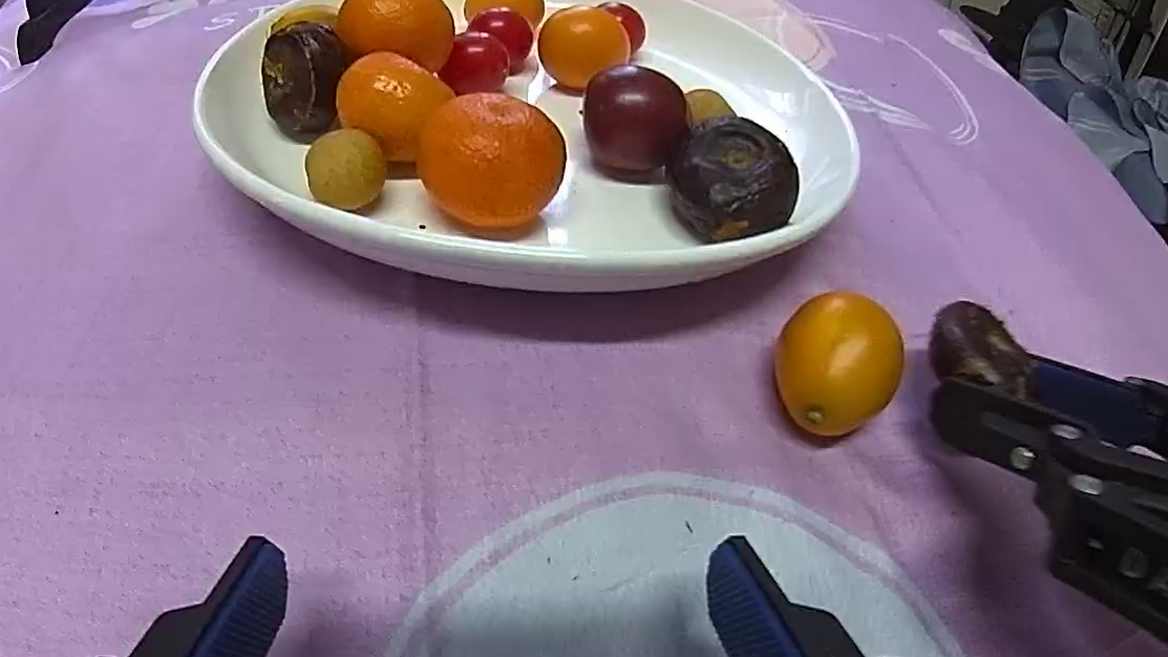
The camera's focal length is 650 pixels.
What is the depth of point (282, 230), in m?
0.203
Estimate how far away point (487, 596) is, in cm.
13.6
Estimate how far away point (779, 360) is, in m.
0.161
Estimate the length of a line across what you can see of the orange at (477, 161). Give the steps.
Physical size ≈ 4.3 cm
Edge pixels: (418, 161), (565, 161)
Apparent size = 565 - 418 = 147 px
